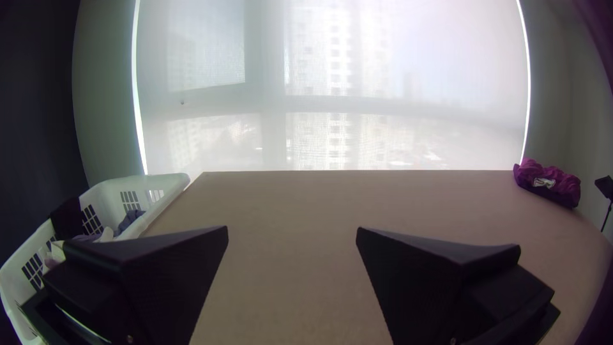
Depth comparison of the point at x=183, y=285 and the point at x=421, y=22: the farther is the point at x=421, y=22.
Depth comparison of the point at x=260, y=241 and the point at x=377, y=91: the farther is the point at x=377, y=91.
Depth comparison of the point at x=333, y=41 and the point at x=288, y=304: the farther is the point at x=333, y=41.
From the viewpoint of this photo, the point at x=363, y=270 is 22.7 centimeters away.
The real-world distance between the point at x=421, y=22 and the point at x=183, y=285 is approximately 92.5 centimeters.
